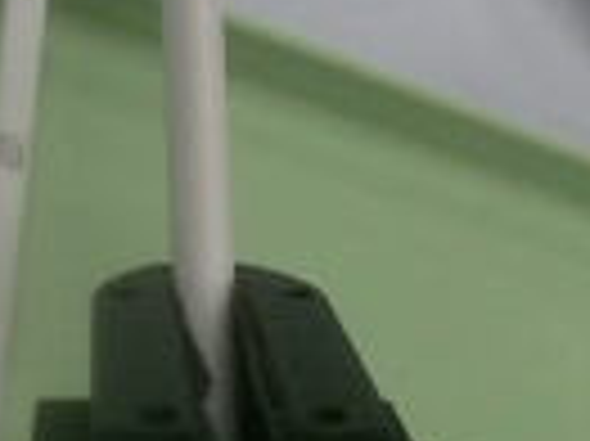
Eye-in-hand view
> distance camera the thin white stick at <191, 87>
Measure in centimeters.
10.8
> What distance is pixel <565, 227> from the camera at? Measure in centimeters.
22.9
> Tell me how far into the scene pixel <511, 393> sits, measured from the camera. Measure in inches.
7.8
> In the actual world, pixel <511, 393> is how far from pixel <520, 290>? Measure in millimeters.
24
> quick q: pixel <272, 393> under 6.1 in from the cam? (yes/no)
yes
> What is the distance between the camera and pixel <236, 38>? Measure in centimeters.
17.8
